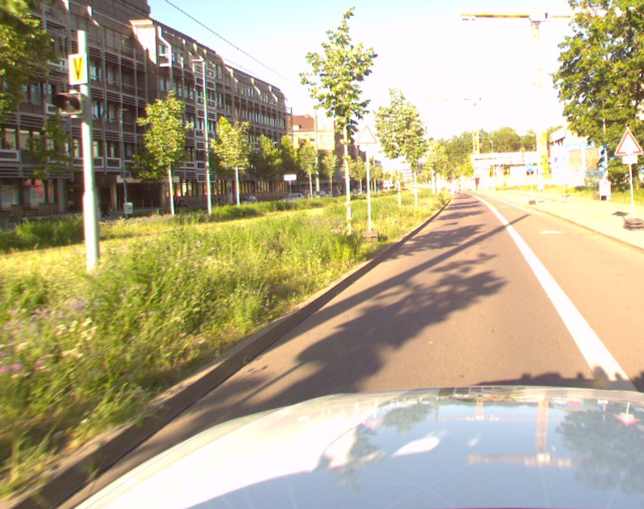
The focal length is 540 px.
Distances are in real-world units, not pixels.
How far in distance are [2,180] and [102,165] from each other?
12636 mm

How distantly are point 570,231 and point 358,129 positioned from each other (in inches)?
285

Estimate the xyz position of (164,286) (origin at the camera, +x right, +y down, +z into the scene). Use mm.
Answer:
(-1365, 266, 5732)

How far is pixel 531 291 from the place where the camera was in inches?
278

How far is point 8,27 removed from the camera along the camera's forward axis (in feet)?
16.5

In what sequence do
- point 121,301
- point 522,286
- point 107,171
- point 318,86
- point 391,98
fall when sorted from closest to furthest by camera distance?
point 121,301
point 522,286
point 318,86
point 391,98
point 107,171

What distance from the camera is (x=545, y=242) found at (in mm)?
12970

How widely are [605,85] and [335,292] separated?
92.3 feet

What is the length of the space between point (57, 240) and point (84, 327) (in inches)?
599

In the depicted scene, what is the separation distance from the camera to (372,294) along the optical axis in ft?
25.3

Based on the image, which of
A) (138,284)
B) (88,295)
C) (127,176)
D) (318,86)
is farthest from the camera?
(127,176)

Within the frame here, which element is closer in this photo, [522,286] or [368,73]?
[522,286]

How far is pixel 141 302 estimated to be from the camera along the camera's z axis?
18.6ft

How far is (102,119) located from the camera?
60.9 metres

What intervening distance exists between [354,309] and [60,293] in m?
3.48

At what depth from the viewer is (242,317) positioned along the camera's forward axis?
5.99m

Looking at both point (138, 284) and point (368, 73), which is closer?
point (138, 284)

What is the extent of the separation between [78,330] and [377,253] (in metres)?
6.65

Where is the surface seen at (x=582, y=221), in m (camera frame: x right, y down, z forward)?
(9.34, -1.05, 17.85)

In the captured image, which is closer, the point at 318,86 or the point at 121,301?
the point at 121,301

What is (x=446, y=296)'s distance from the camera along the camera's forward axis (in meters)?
7.20

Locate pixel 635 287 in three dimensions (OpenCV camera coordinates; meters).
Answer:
(4.39, 0.54, 6.86)

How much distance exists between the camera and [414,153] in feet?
102
